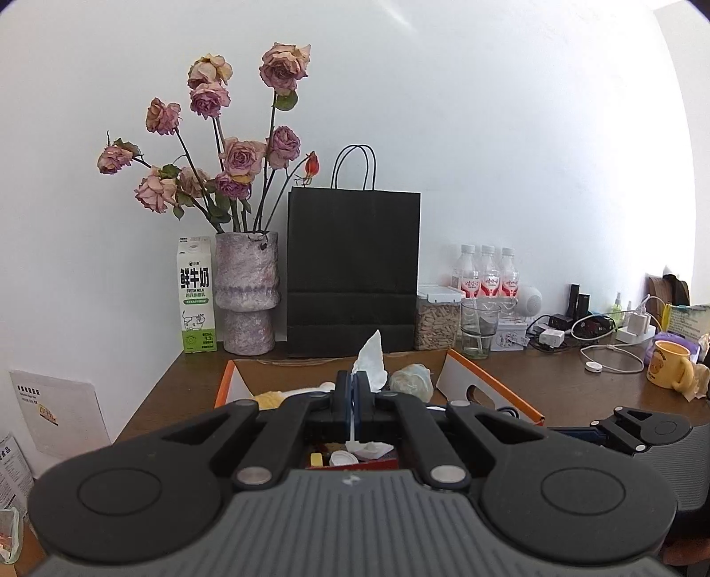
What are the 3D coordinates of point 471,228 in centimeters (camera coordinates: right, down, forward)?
(29.3, -16.8, 76.4)

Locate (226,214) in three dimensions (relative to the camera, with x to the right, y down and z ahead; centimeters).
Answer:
(-23.2, -15.2, 57.0)

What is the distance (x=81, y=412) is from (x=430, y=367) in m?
0.972

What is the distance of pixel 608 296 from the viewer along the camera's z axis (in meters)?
0.892

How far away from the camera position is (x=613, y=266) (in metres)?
0.874

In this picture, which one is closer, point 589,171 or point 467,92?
point 467,92

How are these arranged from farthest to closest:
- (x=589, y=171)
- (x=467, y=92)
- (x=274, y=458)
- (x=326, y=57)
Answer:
(x=589, y=171), (x=467, y=92), (x=326, y=57), (x=274, y=458)

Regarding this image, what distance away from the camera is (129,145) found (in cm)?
45.1

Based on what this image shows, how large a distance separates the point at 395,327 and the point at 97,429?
0.907 metres

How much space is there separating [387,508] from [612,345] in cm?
92.5

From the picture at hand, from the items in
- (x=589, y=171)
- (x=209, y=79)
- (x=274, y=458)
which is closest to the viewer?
(x=274, y=458)

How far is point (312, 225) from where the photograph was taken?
61.2 cm

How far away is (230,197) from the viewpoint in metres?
0.515

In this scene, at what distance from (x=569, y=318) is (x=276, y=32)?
1.098 m

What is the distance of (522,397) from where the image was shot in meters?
0.482

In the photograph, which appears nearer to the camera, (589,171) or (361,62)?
(361,62)

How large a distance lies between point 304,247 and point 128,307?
47.4 centimetres

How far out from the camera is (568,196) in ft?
2.605

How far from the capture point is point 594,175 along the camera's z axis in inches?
31.40

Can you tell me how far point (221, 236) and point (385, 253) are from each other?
31.4 centimetres

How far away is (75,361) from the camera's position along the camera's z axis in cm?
66.8

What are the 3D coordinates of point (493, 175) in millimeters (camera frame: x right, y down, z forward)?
(356, -306, 747)
